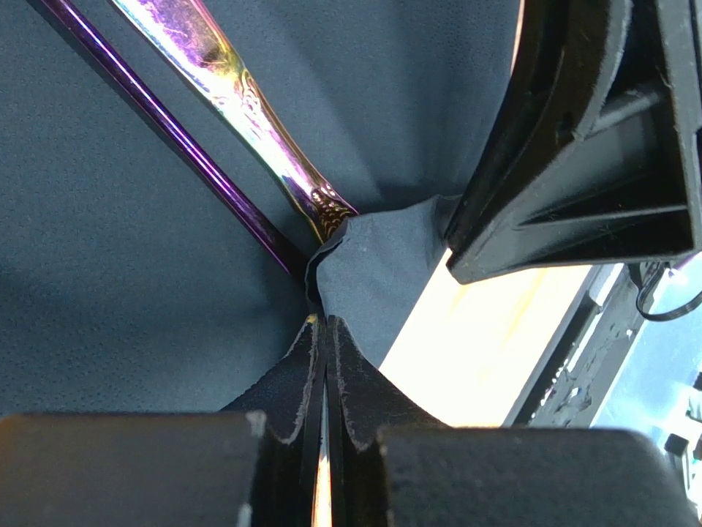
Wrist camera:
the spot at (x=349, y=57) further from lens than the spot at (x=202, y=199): Yes.
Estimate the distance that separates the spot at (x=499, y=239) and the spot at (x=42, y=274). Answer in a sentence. It's about 0.139 metres.
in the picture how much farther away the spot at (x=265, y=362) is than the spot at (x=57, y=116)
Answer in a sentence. That's about 0.059 metres.
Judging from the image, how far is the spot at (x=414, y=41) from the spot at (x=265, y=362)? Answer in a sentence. They're about 0.124 metres apart.
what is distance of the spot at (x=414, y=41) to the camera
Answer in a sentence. It's 0.170 metres away.
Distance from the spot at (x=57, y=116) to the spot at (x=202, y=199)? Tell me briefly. Approximately 0.040 metres.
